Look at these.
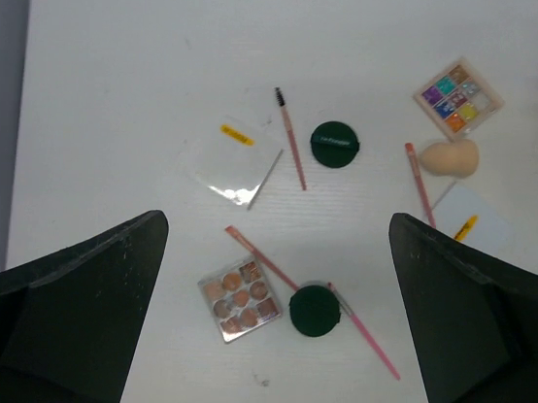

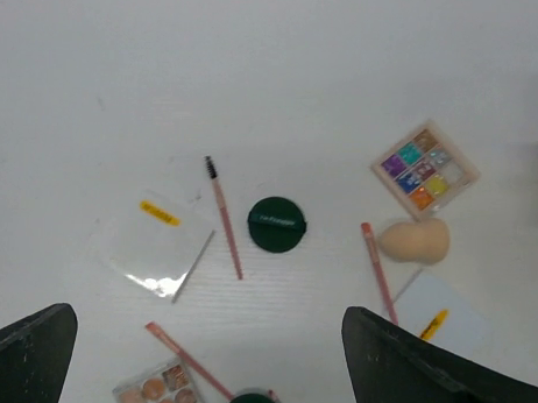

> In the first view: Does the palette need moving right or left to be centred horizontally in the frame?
left
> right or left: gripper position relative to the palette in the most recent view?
left
